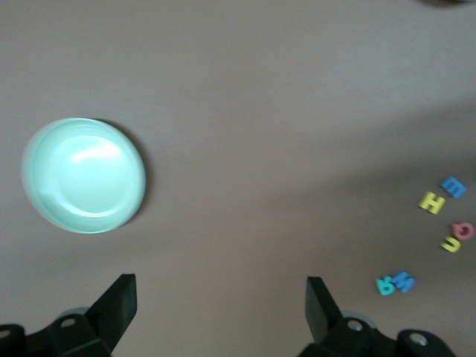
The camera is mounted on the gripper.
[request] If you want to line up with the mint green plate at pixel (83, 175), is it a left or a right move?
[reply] Should be left.
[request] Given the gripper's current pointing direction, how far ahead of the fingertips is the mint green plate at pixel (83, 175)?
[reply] Something like 34.7 centimeters.
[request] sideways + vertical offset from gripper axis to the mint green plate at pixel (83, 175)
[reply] Move 26.7 centimeters left and 4.4 centimeters up.
